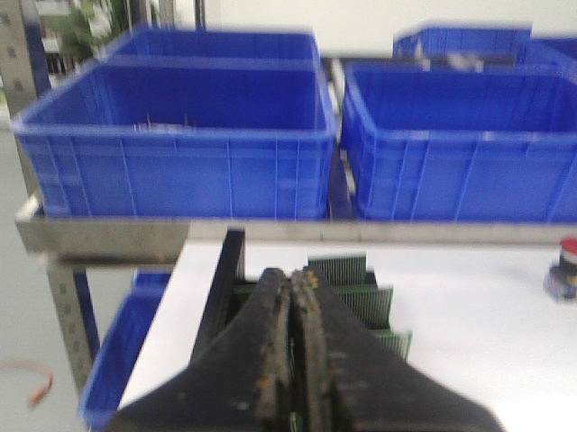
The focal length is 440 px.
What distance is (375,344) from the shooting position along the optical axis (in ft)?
0.25

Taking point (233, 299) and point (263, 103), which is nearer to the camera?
point (233, 299)

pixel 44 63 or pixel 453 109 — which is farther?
pixel 453 109

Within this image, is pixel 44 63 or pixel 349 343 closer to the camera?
pixel 349 343

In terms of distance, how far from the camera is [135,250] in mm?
658

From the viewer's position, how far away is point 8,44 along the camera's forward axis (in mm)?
672

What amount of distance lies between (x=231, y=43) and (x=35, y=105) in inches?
20.83

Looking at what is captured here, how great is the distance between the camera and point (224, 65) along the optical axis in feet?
2.66

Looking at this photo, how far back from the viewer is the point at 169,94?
0.83 metres

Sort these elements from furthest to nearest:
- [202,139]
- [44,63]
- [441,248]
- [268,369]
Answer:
[44,63], [441,248], [202,139], [268,369]

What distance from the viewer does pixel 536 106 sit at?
86.0 cm

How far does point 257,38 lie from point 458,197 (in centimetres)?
63.2

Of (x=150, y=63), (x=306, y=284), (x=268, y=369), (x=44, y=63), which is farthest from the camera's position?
(x=150, y=63)

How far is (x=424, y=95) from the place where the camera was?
2.786 ft

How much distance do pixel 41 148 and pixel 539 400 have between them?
62.0 centimetres

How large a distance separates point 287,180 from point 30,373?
111.2 cm

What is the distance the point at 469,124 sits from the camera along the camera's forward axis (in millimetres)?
876

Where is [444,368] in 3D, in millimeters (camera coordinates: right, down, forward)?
(157, 173, 452)

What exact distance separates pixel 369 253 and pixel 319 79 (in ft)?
1.00

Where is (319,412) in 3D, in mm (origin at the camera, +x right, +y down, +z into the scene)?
(4, 31, 64)

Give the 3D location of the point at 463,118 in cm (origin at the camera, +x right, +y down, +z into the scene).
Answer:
(34.0, -15.5, 87.0)

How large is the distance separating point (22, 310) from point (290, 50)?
1.24m

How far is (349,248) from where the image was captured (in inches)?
25.47
